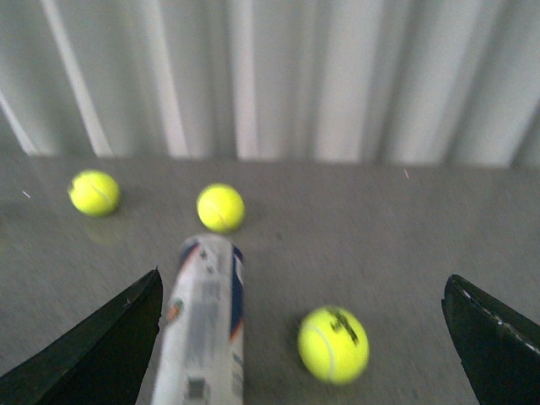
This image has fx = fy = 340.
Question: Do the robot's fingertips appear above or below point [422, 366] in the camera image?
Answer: above

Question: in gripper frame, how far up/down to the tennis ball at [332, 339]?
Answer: down by 19.5 cm

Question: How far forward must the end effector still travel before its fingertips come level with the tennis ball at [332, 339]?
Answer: 13.3 cm

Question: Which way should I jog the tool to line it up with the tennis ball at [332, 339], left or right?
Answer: right

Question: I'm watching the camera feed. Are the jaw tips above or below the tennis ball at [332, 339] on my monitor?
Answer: above

